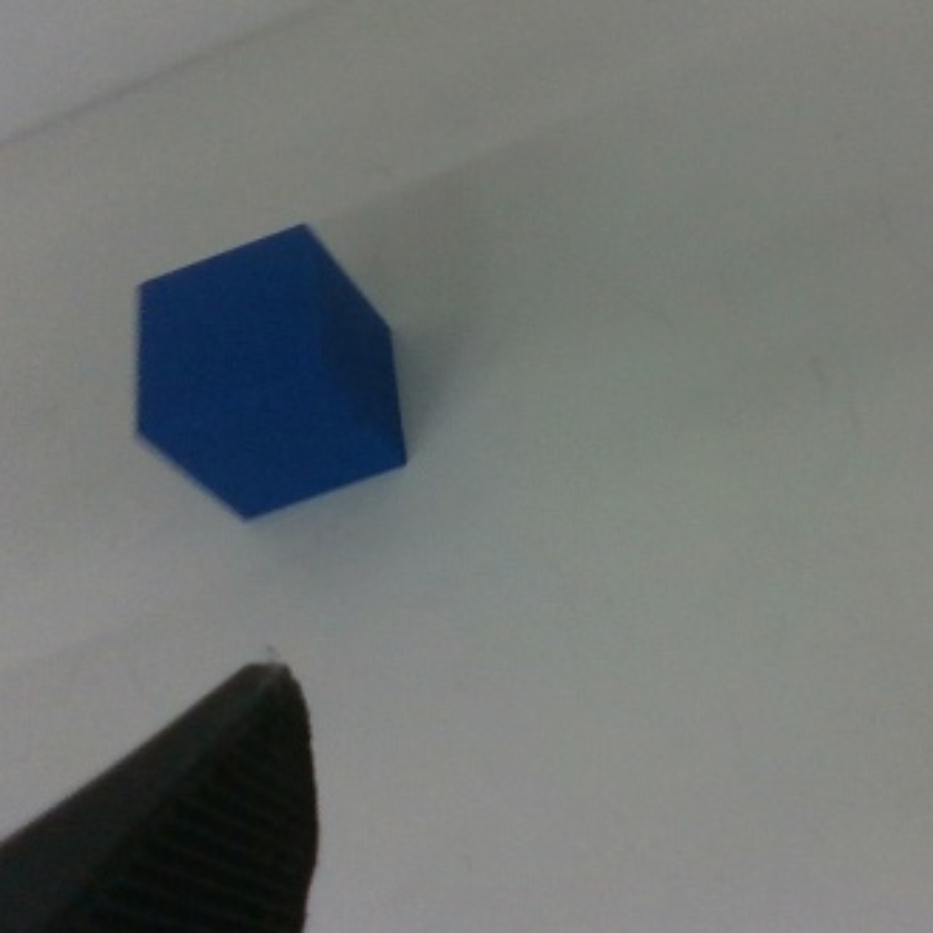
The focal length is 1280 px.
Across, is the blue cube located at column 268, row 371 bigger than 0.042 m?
Yes
